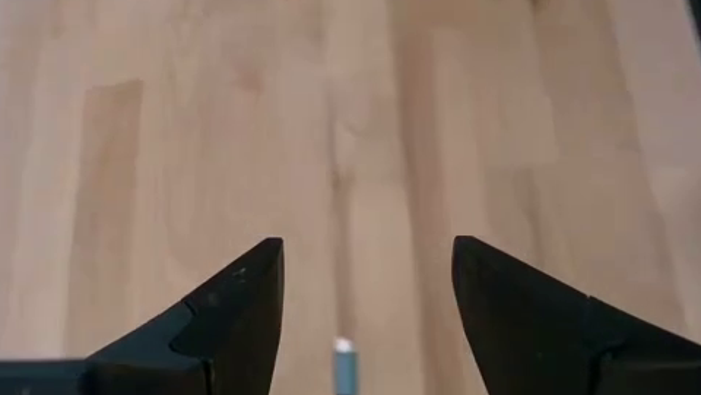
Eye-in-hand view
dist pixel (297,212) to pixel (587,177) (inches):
7
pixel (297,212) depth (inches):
12
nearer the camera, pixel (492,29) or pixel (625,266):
pixel (625,266)
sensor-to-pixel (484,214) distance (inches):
11
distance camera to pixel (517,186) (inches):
11
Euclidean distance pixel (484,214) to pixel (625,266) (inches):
3
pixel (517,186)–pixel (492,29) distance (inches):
4
